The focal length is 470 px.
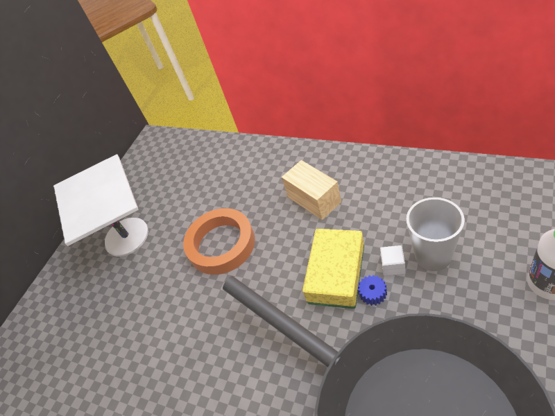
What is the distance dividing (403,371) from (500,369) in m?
0.105

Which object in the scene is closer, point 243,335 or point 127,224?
point 243,335

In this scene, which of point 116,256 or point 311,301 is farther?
point 116,256

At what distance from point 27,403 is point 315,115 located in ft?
2.915

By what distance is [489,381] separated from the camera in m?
0.529

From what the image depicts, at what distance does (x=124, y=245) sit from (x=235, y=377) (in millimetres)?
307

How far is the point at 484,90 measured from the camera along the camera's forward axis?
3.267 feet

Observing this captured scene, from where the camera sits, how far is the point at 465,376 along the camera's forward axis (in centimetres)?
53.8

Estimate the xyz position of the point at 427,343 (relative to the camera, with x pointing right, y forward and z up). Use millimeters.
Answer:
(179, 564, -162)

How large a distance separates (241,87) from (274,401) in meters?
0.868

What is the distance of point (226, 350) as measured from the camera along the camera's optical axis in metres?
0.629

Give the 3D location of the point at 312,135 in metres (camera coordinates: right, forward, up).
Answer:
(0.096, 1.288, 0.198)

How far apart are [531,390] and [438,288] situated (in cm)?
16.3

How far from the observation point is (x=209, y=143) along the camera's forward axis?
0.904 m

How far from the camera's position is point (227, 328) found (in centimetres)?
64.9

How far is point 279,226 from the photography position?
74.0 cm

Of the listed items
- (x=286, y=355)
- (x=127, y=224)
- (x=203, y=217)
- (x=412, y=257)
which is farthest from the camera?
(x=127, y=224)

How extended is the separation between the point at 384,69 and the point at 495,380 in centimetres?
71.7

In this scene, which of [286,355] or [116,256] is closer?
[286,355]

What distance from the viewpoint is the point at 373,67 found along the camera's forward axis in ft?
3.435

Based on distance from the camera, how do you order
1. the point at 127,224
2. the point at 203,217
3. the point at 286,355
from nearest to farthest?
the point at 286,355 < the point at 203,217 < the point at 127,224

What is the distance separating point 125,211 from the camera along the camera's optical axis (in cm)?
67.5

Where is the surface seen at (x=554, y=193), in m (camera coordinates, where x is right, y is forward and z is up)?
(0.391, 0.665, 0.020)
